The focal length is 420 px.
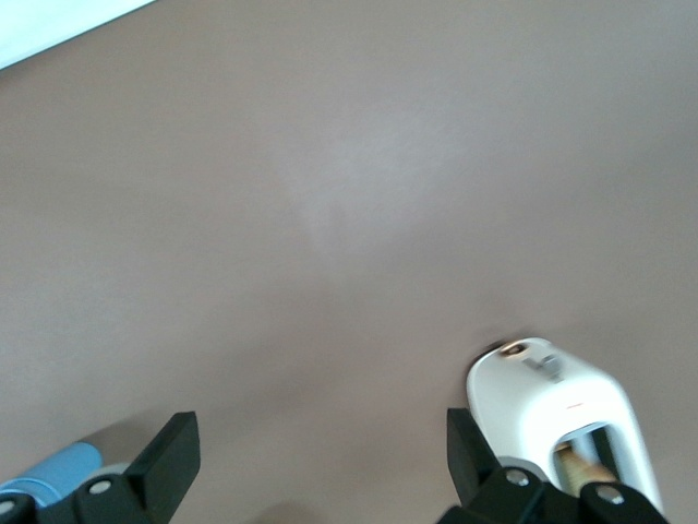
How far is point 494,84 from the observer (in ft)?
1.861

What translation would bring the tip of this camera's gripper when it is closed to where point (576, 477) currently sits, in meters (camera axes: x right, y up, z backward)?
(0.247, -0.165, -0.275)

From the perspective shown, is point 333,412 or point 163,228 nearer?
point 163,228

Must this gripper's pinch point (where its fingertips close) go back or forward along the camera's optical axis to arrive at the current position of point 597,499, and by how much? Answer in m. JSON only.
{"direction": "back", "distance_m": 0.069}

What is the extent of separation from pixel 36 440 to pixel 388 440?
485 millimetres

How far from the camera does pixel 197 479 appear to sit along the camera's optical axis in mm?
592

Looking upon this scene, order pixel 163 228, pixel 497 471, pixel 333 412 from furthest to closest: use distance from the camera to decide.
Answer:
pixel 333 412 → pixel 163 228 → pixel 497 471

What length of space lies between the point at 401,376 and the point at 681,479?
46.4 centimetres

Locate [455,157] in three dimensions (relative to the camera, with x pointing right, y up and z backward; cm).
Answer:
(14.1, 14.4, -57.3)

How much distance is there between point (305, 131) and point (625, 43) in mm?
454

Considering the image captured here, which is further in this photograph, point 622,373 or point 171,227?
point 622,373

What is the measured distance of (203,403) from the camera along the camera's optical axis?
1.911ft

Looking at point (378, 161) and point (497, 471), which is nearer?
point (497, 471)

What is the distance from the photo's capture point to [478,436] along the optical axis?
0.127 meters

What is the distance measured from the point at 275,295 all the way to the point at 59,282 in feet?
0.938

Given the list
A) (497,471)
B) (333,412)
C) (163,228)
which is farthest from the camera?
(333,412)

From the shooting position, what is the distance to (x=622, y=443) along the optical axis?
448mm

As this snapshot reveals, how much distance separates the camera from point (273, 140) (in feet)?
1.827

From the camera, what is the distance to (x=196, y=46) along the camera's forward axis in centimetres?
54.0

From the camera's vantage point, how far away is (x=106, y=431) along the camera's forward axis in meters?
0.577

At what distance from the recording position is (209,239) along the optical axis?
56.4 centimetres

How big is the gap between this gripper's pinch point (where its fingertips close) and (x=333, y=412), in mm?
458

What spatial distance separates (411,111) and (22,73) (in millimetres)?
500

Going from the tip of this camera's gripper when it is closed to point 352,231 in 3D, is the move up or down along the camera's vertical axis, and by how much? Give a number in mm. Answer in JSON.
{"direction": "up", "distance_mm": 103}

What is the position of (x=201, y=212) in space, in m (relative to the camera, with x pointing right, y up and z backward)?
(-0.200, 0.068, -0.560)

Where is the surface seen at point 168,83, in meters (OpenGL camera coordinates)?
(-0.237, 0.233, -0.542)

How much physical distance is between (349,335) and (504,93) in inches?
15.45
